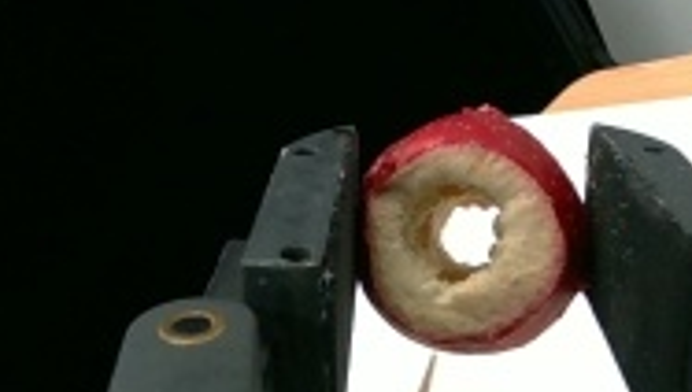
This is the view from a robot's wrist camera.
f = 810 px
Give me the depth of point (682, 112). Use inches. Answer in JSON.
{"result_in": 18.2}
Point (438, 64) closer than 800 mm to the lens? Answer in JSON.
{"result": false}
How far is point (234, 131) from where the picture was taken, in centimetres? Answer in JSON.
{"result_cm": 134.3}
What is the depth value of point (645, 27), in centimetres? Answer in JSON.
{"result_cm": 172.6}
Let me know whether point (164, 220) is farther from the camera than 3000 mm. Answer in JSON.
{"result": false}
